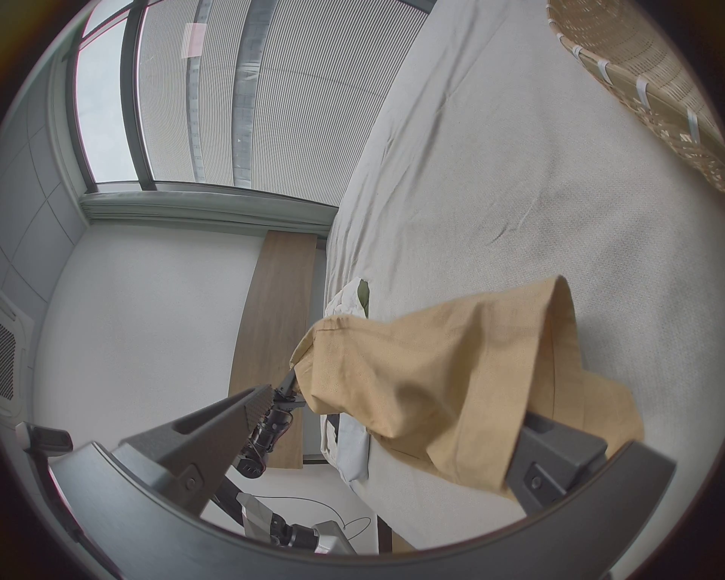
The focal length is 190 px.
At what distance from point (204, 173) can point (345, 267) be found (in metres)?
1.321

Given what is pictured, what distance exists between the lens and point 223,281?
1.128 metres

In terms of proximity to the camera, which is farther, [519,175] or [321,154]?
[321,154]

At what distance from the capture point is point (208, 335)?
0.933 m

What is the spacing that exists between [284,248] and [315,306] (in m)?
0.486

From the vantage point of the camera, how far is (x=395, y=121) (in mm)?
505

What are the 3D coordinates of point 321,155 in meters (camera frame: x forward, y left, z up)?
(1.049, 0.253, 0.838)

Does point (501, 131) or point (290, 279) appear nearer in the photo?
point (501, 131)

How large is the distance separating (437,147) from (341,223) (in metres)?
0.807

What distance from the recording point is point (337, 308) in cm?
65.2

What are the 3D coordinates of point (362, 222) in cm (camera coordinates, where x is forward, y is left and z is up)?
(67.7, 0.0, 24.4)

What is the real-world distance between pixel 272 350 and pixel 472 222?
1.073 meters

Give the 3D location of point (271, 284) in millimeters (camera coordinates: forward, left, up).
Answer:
(1179, 581, 42)

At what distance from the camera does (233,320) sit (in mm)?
1030

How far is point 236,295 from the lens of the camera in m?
1.116

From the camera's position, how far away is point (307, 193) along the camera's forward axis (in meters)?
1.276

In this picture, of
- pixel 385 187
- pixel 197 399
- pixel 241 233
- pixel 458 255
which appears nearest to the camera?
pixel 458 255

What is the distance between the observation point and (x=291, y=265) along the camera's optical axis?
128.6cm

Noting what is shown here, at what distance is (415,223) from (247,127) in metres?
1.235

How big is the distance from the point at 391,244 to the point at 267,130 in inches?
44.29

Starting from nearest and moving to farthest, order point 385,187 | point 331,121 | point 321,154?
point 385,187 < point 331,121 < point 321,154

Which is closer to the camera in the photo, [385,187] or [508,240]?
[508,240]

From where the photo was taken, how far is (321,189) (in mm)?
1255
